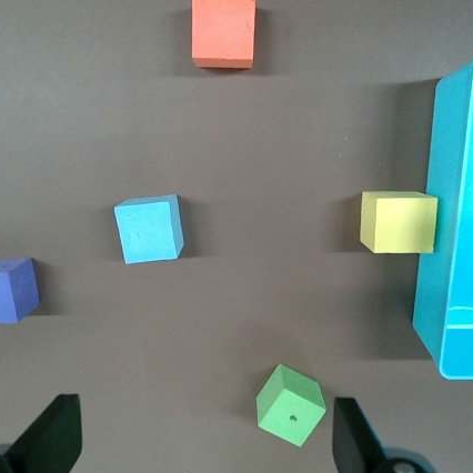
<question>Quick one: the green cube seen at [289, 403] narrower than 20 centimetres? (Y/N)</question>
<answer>Y.</answer>
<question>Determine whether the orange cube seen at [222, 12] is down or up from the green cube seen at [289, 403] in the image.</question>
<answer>Up.</answer>
